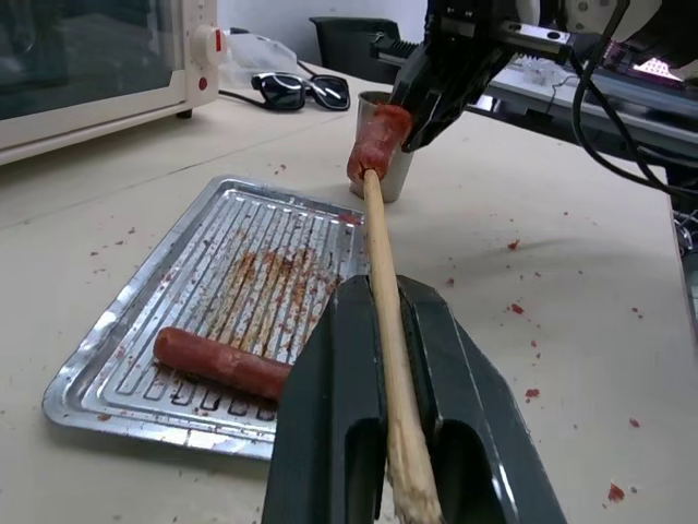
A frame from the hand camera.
In this image, the depth of the cup at (400,178) is roughly 40.1 cm.
Looking through the camera, pixel (396,324) is about 7.6 cm away.
Comparing pixel (20,357) and pixel (681,310), the smaller distance from the camera belongs to pixel (20,357).
From the camera's viewpoint, the closer of pixel (82,480) and pixel (219,298) is pixel (82,480).
The real-world distance between pixel (219,298) and the cup at (400,178) is approximately 21.9 cm.
Given pixel (19,236) and pixel (205,442), the farther one from the lens is pixel (19,236).
